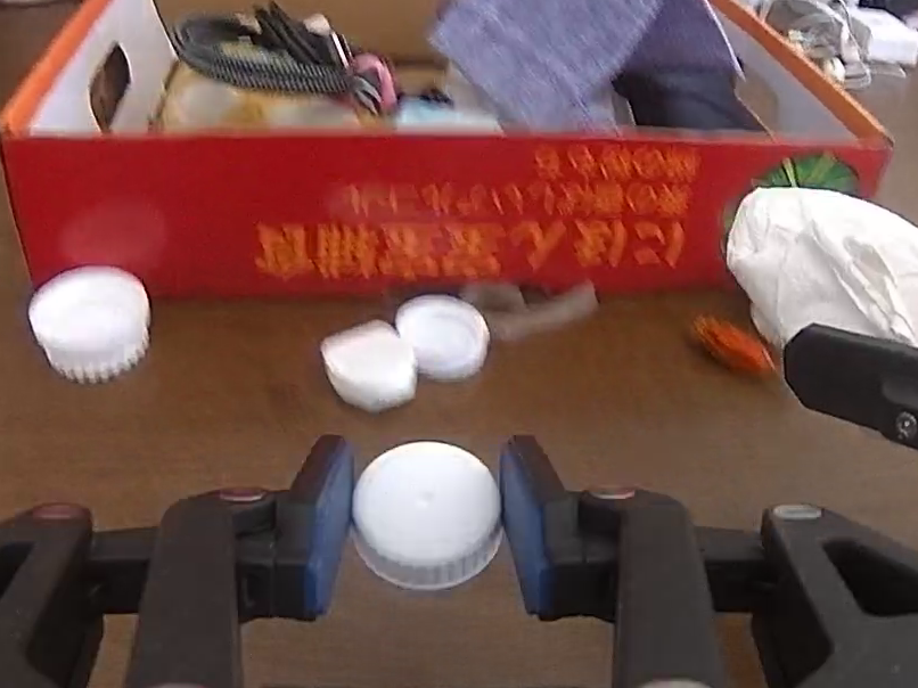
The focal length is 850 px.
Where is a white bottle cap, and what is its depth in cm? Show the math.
Pixel: (449, 338)
Edges: (402, 337), (489, 337)
Span in pixels = 489 - 402 = 87 px
Actual span ≈ 2.9 cm
Distance from the camera = focal length · actual span / span in pixels = 850 · 2.9 / 87 = 28.3 cm
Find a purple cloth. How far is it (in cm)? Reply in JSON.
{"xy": [550, 19], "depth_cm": 32.9}
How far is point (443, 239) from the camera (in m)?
0.294
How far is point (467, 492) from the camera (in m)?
0.132
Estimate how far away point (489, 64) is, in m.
0.343
